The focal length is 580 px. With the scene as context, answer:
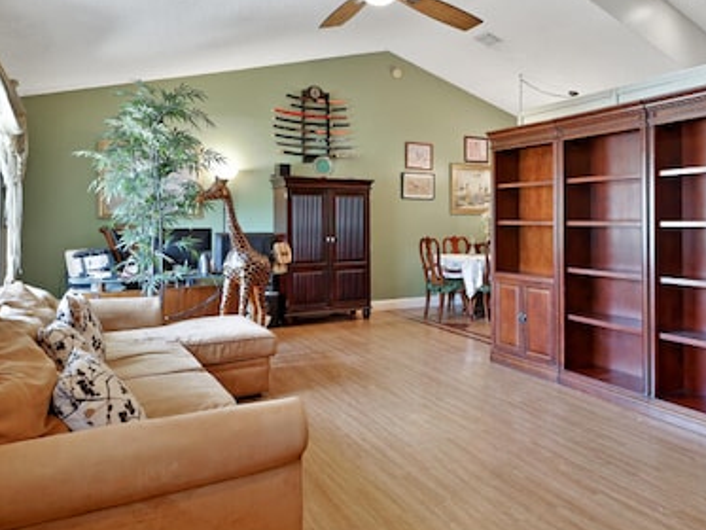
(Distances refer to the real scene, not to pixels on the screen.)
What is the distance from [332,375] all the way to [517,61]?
4369mm

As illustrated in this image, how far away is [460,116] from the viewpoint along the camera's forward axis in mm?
8578

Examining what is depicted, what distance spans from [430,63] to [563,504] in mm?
6661

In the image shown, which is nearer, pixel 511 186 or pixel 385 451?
pixel 385 451

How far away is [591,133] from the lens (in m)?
3.87

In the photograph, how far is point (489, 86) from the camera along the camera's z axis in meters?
7.95

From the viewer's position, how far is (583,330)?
4.39 metres

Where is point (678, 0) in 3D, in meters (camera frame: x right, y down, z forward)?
(3.09, -2.52, 4.97)

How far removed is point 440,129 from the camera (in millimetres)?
8474

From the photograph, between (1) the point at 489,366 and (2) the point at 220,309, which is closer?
(1) the point at 489,366

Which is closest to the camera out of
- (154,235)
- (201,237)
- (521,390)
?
(521,390)

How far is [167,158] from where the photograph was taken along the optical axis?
17.1ft

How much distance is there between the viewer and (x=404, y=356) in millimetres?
5419

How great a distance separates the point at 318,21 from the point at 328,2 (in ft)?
2.20

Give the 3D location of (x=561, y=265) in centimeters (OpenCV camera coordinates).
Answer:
(157, 1, 422)

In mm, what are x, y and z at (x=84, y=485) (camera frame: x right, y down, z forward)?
(-673, 558, 1703)

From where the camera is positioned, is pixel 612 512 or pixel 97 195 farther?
pixel 97 195

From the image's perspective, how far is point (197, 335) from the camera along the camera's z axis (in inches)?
164

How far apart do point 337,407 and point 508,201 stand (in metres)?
2.31

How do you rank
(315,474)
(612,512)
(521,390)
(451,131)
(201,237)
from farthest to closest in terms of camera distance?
(451,131) → (201,237) → (521,390) → (315,474) → (612,512)

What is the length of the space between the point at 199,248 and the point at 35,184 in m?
1.82

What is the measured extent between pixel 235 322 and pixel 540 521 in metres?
2.79

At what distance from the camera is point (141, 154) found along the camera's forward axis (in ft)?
17.1
